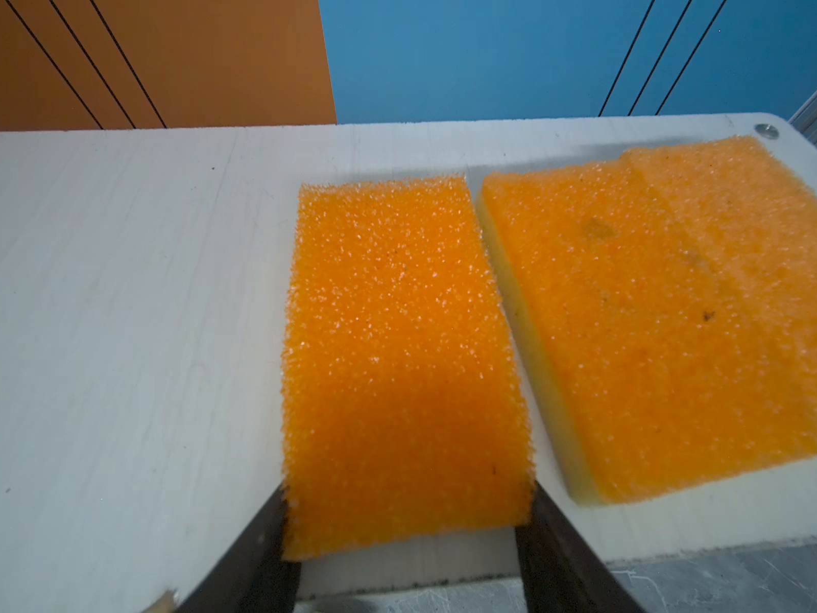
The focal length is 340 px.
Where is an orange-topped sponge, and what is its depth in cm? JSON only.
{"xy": [408, 448], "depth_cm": 8.7}
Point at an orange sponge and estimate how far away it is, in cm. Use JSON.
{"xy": [772, 245], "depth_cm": 12.8}
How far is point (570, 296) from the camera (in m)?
0.116
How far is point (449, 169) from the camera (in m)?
0.179
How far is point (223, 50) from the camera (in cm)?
34.8
